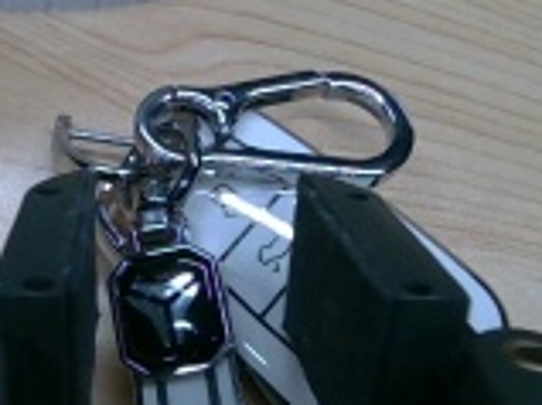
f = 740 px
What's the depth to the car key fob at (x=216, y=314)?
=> 9.3 centimetres
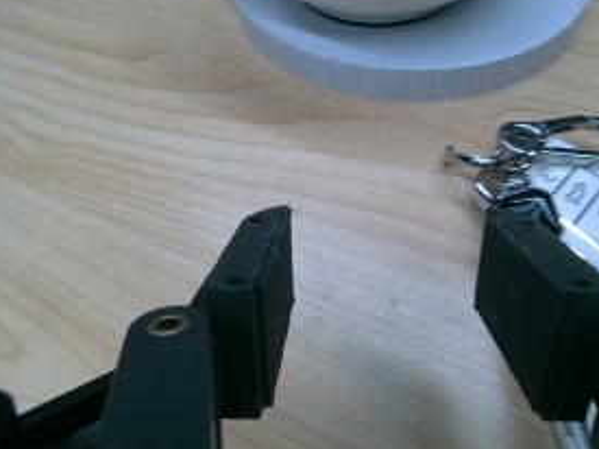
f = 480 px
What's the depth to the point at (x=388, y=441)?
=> 11.9 centimetres
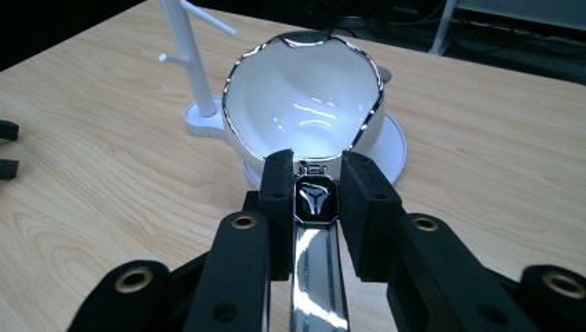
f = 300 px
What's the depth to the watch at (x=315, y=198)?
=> 10.2 centimetres
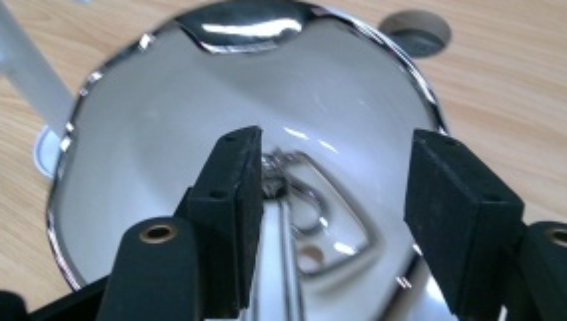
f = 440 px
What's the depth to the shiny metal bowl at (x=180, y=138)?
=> 20.1 centimetres
